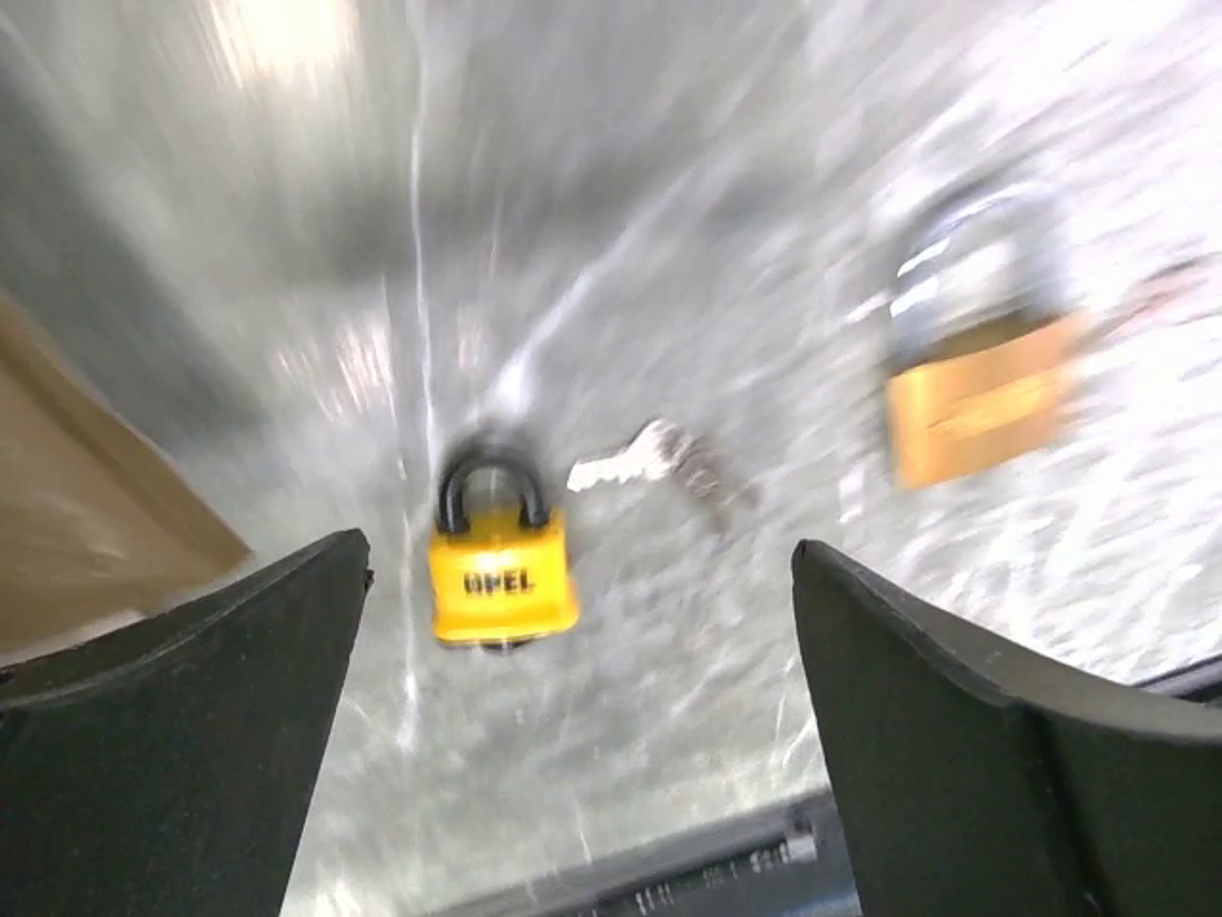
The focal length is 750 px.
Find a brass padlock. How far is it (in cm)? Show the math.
Location: (978, 392)
Edge pixels: (977, 472), (990, 178)
Size in the image = sqrt((990 - 977)^2 + (472 - 178)^2) = 294 px
Actual size: about 10.3 cm
Depth = focal length * actual size / size in the image = 750 * 10.3 / 294 = 26.3 cm
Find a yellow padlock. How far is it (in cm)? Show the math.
Location: (499, 562)
Edge pixels: (493, 445), (508, 645)
Size in the image = sqrt((508 - 493)^2 + (645 - 445)^2) = 201 px
Actual size: about 6.7 cm
Depth = focal length * actual size / size in the image = 750 * 6.7 / 201 = 25.0 cm
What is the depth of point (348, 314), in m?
0.22
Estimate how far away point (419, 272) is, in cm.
21.6
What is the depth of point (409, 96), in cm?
19.4
